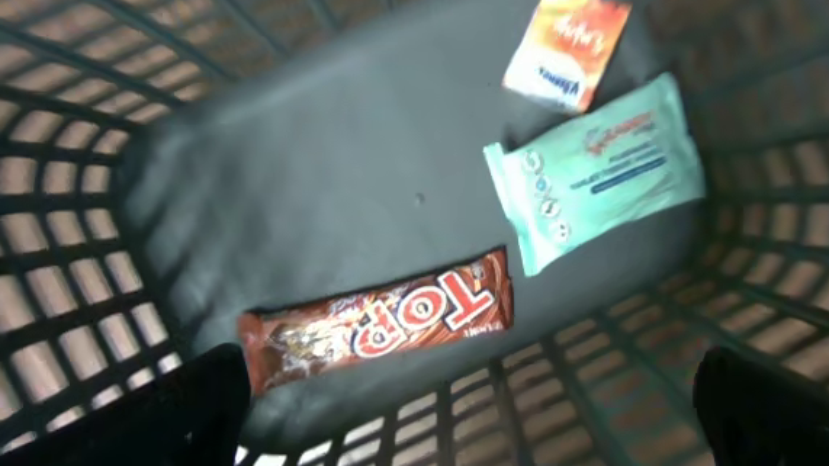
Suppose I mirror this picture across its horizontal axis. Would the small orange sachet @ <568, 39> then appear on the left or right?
right
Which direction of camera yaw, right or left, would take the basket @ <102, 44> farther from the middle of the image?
right
